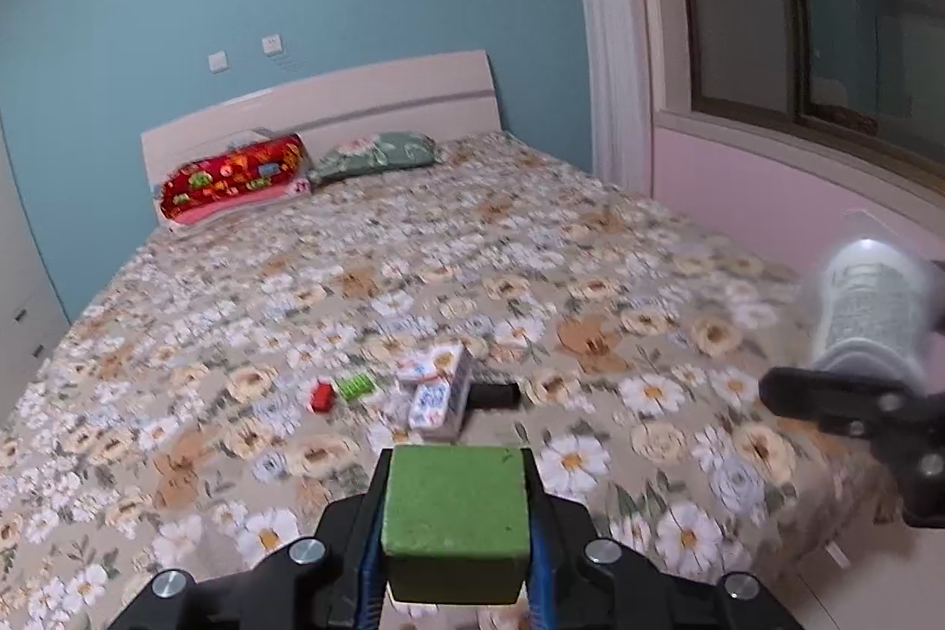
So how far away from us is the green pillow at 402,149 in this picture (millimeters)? 1800 mm
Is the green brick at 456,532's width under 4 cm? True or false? true
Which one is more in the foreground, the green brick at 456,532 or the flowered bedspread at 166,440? the green brick
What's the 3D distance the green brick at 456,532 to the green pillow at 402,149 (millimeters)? 1940 mm
